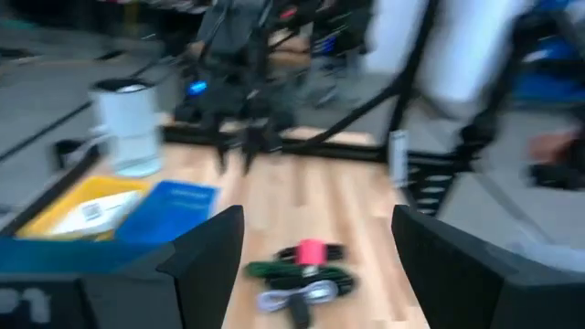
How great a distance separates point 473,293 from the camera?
6.7 cm

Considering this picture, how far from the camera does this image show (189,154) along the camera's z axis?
2.496ft

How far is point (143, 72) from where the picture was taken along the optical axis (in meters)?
3.840

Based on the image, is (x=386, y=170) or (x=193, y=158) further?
(x=386, y=170)

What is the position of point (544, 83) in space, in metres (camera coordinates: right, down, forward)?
(3.801, -1.276, 4.456)

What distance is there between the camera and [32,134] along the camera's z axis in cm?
229.9

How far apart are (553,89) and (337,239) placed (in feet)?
18.617

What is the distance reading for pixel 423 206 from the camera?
928 mm

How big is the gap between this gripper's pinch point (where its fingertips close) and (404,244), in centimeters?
3.0

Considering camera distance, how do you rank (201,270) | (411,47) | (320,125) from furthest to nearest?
(320,125) > (411,47) > (201,270)

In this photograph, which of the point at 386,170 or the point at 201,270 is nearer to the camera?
the point at 201,270

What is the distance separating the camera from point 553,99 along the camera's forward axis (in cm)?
456.4

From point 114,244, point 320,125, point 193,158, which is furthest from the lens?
point 320,125

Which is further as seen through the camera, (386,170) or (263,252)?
(386,170)

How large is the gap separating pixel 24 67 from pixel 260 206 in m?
4.467

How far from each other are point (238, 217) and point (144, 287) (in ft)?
0.160

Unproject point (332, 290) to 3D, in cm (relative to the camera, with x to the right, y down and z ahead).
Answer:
(5.7, 18.4, 44.4)

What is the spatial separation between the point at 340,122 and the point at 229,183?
1.083 ft

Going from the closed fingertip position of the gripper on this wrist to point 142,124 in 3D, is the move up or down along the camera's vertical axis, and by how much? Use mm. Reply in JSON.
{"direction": "up", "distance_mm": 106}

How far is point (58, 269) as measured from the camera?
0.427 m

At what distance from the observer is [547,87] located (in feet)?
14.683

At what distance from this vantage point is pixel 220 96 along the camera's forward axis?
389 mm

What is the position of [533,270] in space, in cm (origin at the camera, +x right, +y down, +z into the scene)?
(5.0, 2.2, 6.1)

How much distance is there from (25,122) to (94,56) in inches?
87.09

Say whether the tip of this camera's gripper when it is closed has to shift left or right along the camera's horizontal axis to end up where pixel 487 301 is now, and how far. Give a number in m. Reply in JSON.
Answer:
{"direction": "right", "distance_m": 0.031}

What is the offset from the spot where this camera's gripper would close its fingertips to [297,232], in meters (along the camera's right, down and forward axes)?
(-0.004, 0.107, 0.463)

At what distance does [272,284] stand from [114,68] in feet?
14.596
